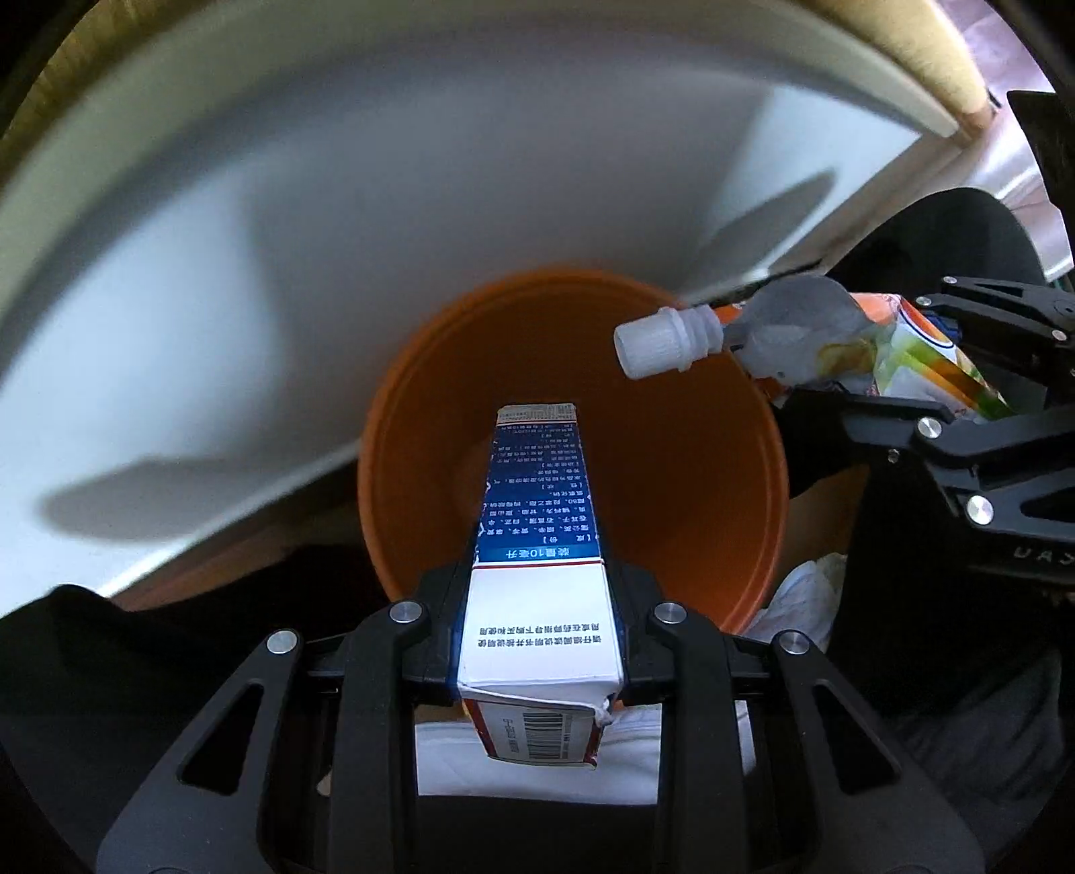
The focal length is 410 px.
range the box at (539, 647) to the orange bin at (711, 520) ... 20.4 cm
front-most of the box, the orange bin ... The box
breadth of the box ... 2.9 cm
